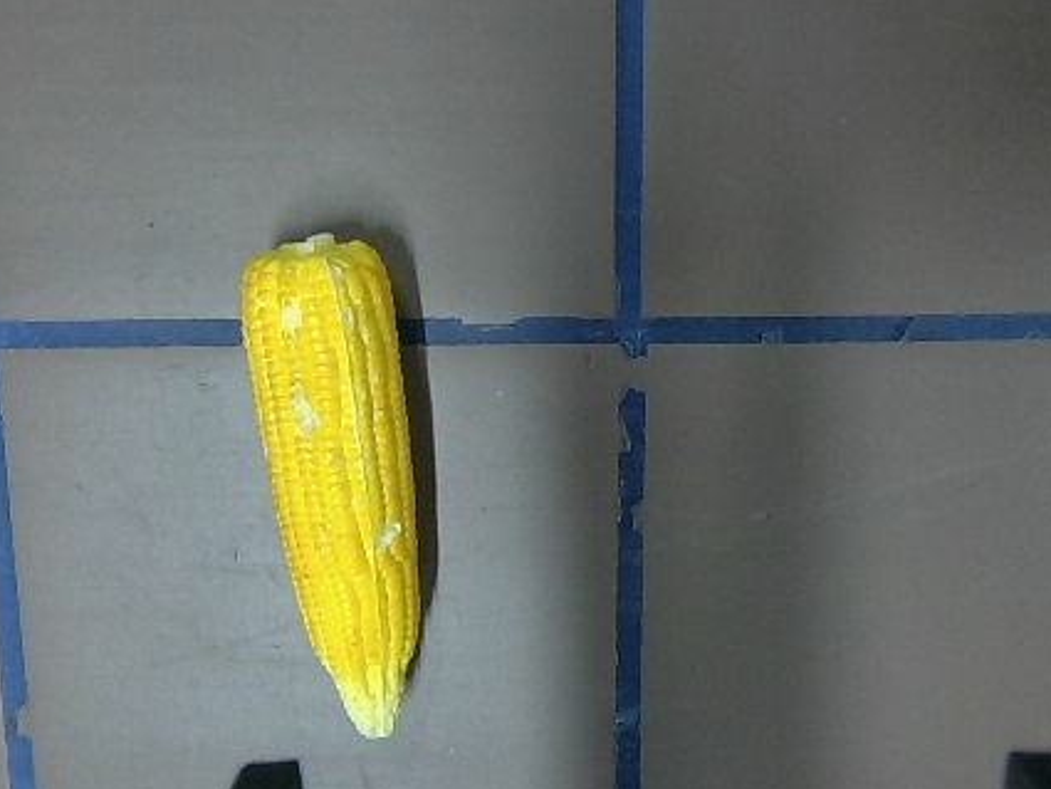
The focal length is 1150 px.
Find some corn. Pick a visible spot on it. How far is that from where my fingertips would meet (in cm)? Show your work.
Where the fingertips would meet: at (644, 784), depth ≈ 16.0 cm
Corn: at (320, 345), depth ≈ 37.2 cm
Ahead = object depth - fingertip depth = 37.2 - 16.0 = 21.2 cm
Right of the fingertips ≈ -8.9 cm
Down from the fingertips ≈ -6.7 cm
Total distance = √(ahead² + right² + down²) = √(21.2² + (-8.9)² + (-6.7)²) = 23.9 cm
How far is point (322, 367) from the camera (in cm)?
37.3
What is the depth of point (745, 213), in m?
0.418
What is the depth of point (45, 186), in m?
0.408
